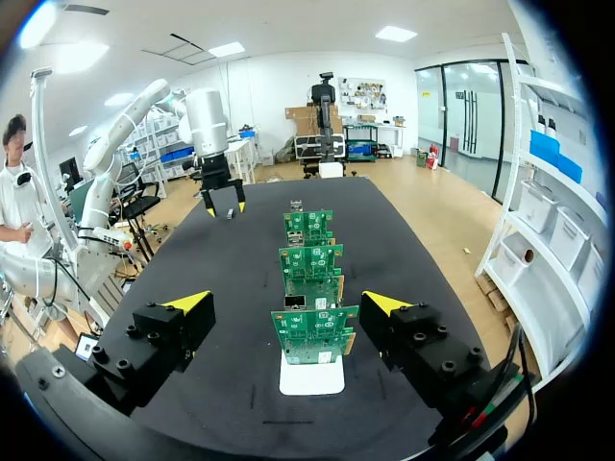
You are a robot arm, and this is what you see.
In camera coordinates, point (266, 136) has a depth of 3.89 meters.
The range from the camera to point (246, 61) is 3.08 meters.
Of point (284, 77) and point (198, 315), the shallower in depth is point (198, 315).
